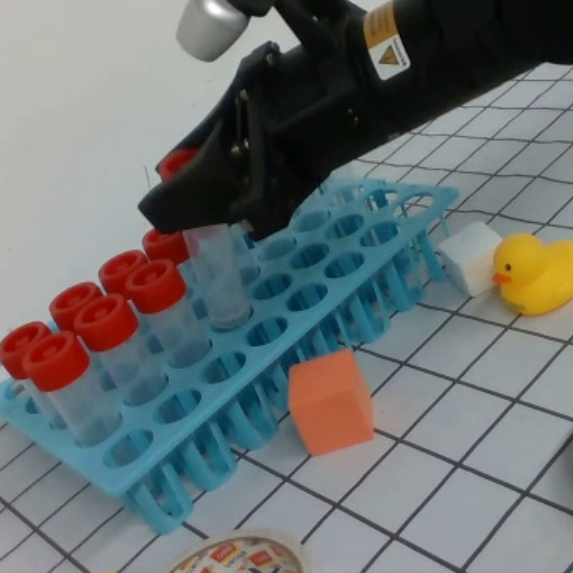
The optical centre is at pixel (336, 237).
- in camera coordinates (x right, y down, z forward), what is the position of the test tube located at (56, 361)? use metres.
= -0.134, 0.060, 0.458
